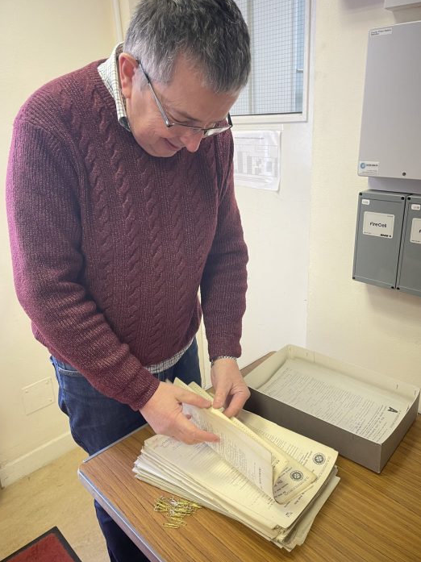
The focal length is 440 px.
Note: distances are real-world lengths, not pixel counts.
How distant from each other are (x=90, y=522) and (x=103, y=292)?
1333mm

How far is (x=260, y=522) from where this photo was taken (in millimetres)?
758

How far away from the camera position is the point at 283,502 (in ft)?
2.59

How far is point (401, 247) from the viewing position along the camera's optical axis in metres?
1.07

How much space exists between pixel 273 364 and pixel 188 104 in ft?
2.45

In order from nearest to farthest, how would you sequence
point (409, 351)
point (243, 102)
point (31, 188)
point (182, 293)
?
point (31, 188) < point (182, 293) < point (409, 351) < point (243, 102)

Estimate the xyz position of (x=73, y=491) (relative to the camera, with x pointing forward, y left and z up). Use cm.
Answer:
(194, 61, -93)

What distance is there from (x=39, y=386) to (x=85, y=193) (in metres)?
1.44

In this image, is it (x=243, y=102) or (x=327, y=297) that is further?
(x=243, y=102)

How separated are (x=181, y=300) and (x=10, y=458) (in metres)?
1.48

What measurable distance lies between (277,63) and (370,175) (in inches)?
26.4

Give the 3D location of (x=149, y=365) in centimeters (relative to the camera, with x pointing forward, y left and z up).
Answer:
(104, 14, -20)

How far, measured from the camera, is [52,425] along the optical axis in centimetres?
208

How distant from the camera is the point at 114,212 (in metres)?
0.85

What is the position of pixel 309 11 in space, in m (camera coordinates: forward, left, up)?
(1.30, -0.29, 0.79)

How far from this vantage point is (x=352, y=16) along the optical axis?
1.06 meters

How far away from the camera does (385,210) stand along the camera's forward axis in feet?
3.51

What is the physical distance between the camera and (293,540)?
760 mm

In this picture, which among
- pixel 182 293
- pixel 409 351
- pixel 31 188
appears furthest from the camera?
pixel 409 351

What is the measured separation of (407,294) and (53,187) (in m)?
0.88

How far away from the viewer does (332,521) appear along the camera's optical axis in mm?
812

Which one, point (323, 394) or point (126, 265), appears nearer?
point (126, 265)

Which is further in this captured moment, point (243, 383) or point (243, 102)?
point (243, 102)
